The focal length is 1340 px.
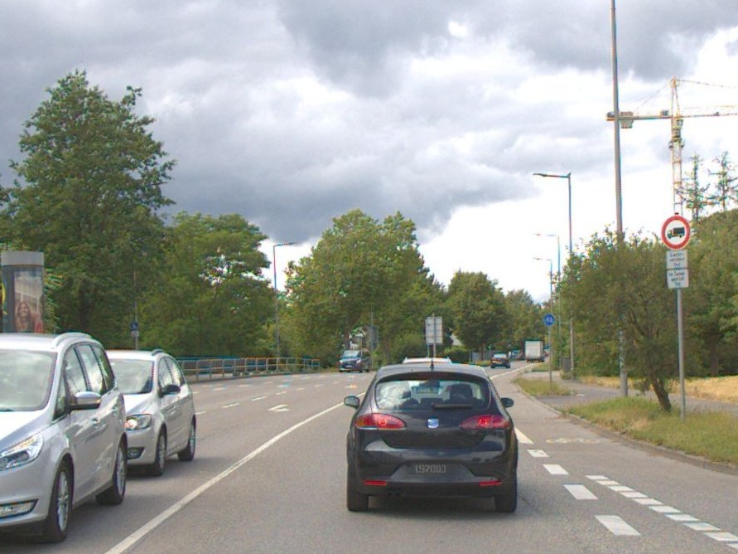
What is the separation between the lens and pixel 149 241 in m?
68.2

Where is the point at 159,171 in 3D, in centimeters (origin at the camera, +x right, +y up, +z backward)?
(-1141, 545, -7397)

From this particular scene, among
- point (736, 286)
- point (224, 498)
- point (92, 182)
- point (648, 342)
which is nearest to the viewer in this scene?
point (224, 498)

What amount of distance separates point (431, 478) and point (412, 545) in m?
1.45

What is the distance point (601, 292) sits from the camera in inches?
1018

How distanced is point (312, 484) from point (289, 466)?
2.51 meters

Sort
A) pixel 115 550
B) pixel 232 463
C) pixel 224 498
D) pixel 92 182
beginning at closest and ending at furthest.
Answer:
pixel 115 550 < pixel 224 498 < pixel 232 463 < pixel 92 182

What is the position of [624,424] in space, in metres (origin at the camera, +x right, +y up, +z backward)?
(4.85, -2.66, -25.17)

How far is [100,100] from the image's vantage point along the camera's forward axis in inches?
2783

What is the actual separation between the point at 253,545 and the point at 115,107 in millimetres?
67434

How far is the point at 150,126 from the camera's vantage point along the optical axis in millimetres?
72234

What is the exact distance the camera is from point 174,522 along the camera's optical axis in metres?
12.3

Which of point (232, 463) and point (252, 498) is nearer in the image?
point (252, 498)

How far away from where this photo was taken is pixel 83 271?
66.1 meters

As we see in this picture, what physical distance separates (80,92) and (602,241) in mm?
50436

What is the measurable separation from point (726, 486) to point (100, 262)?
178ft

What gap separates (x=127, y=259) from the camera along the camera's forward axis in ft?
220

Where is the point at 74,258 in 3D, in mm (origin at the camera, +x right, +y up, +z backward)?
(-14720, 871, -67808)

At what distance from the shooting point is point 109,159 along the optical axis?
69743 mm

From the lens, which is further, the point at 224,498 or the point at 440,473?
the point at 224,498

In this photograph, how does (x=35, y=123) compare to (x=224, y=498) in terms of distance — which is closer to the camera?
(x=224, y=498)

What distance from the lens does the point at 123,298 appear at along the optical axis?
66.3 metres

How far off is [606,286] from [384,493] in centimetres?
1381
